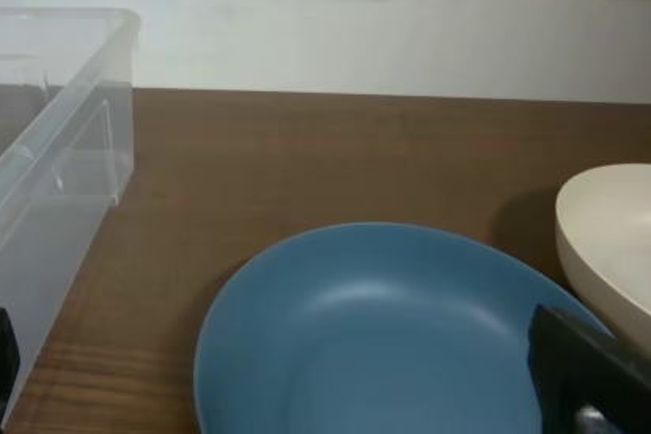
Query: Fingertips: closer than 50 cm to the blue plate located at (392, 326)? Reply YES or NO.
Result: YES
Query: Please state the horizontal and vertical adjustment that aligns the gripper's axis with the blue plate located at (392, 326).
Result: right 7.8 cm, down 15.4 cm
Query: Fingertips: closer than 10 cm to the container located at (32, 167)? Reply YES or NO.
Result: NO
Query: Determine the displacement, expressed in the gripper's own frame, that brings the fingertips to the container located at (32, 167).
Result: left 11.0 cm, down 3.7 cm, forward 14.5 cm
